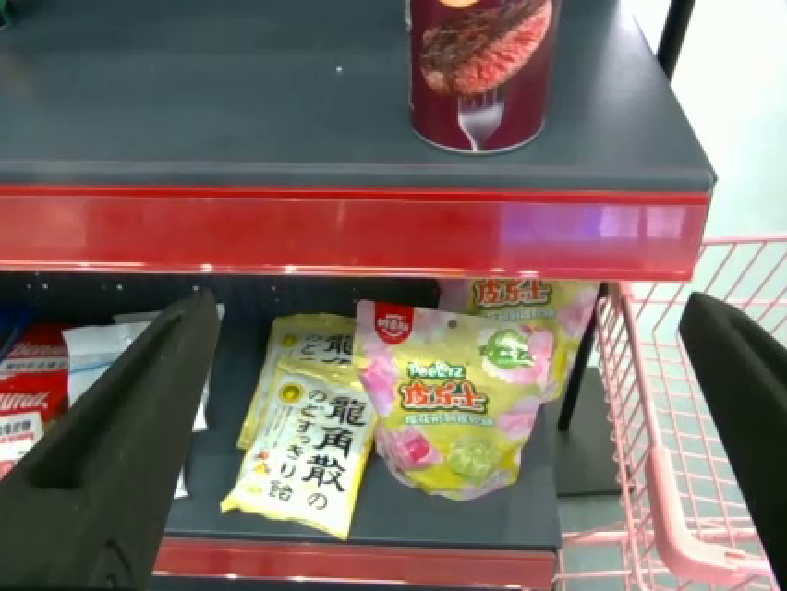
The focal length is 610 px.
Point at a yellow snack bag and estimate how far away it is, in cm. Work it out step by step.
Location: (311, 444)
Edges: (284, 519), (325, 361)
Size in the image = √((325 − 284)² + (519 − 361)²) = 163 px
Real size ≈ 18.2 cm
Distance = focal length × real size / size in the image = 610 × 18.2 / 163 = 68.1 cm
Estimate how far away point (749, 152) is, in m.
1.982
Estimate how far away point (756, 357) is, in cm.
11.0
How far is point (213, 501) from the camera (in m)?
0.620
